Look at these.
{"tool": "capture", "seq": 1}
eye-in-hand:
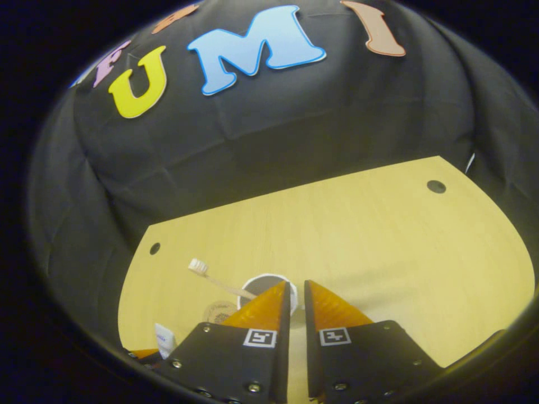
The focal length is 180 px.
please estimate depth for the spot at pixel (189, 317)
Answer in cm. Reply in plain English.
The z-distance from the camera to the spot at pixel (189, 317) is 27.9 centimeters.
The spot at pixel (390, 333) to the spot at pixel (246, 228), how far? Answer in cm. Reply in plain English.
The spot at pixel (390, 333) and the spot at pixel (246, 228) are 42.0 centimeters apart.
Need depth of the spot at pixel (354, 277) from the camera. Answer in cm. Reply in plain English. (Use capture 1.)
By my estimate, the spot at pixel (354, 277) is 25.1 centimeters from the camera.
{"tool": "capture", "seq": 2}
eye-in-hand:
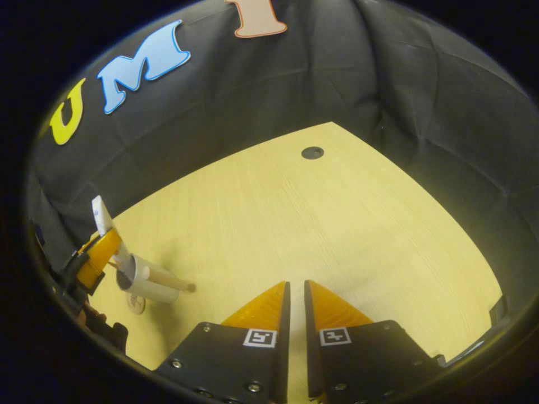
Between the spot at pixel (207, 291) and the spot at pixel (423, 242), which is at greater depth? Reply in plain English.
Of the spot at pixel (207, 291) and the spot at pixel (423, 242), the more distant from the viewpoint is the spot at pixel (207, 291).
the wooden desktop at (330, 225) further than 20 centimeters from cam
yes
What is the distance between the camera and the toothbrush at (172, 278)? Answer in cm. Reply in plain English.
The toothbrush at (172, 278) lies at roughly 23.3 centimeters from the camera.
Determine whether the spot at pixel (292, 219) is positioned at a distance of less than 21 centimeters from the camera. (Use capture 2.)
no
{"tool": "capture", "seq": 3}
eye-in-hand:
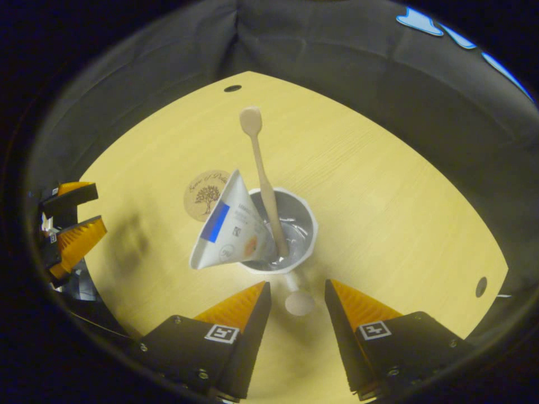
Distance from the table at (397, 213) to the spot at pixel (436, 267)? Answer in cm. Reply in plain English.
As the crow flies, the spot at pixel (436, 267) to the table at (397, 213) is 11.8 centimeters.
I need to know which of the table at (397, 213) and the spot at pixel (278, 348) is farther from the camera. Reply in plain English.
Comparing the spot at pixel (278, 348) and the table at (397, 213), the more distant object is the table at (397, 213).
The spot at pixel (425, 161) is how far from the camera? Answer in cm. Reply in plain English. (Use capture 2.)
The spot at pixel (425, 161) sits 40.9 centimeters from the camera.
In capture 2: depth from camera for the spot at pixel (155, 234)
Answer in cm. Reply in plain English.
By my estimate, the spot at pixel (155, 234) is 39.4 centimeters from the camera.
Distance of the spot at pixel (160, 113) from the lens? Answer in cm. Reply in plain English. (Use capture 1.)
Measured from the camera, the spot at pixel (160, 113) is 45.6 centimeters away.
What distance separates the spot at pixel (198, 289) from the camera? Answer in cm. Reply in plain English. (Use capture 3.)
In camera coordinates, the spot at pixel (198, 289) has a depth of 21.1 centimeters.
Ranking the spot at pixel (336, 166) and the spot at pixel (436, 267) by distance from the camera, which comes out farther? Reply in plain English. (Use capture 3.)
Of the spot at pixel (336, 166) and the spot at pixel (436, 267), the one farther from the camera is the spot at pixel (336, 166).
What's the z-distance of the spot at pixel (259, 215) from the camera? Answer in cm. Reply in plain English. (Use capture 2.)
The scene depth at the spot at pixel (259, 215) is 33.7 centimeters.
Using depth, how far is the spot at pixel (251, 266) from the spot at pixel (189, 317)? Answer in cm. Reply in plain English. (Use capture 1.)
The spot at pixel (189, 317) lies at a distance from the spot at pixel (251, 266) of about 19.0 centimeters.
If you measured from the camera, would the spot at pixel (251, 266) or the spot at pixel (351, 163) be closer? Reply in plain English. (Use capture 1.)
The nearer to the camera, of the spot at pixel (251, 266) and the spot at pixel (351, 163), is the spot at pixel (251, 266).
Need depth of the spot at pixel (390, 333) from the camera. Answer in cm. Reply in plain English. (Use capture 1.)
By my estimate, the spot at pixel (390, 333) is 5.1 centimeters from the camera.
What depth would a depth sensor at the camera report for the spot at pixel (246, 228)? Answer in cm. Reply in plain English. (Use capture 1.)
Seen from the camera, the spot at pixel (246, 228) lies at a depth of 45.5 centimeters.
